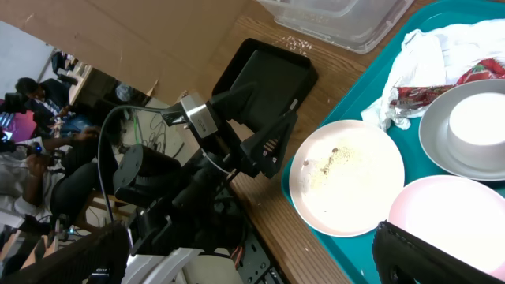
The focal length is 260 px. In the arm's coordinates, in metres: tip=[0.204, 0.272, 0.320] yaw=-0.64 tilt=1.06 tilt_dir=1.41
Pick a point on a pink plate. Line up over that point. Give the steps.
Pink plate: pixel (447, 209)
Where the gripper would land: (414, 256)
Gap right in the picture ~ 0.049 m
Gap up in the picture ~ 0.051 m
Picture right, in the arm's axes = (cos(yaw), sin(yaw)) = (cos(-0.64), sin(-0.64)) = (0.802, -0.597)
Picture up, in the arm's axes = (-sin(yaw), cos(yaw)) = (0.597, 0.802)
Move = gap right * picture right + gap up * picture up = 0.049 * (0.802, -0.597) + 0.051 * (0.597, 0.802) = (0.070, 0.012) m
Goal = tip + move = (0.204, 0.272) + (0.070, 0.012) = (0.274, 0.284) m
Length of the move = sqrt(0.070**2 + 0.012**2) = 0.071 m
Lined up before the move (within 0.02 m)? 0.071 >= 0.02, so no
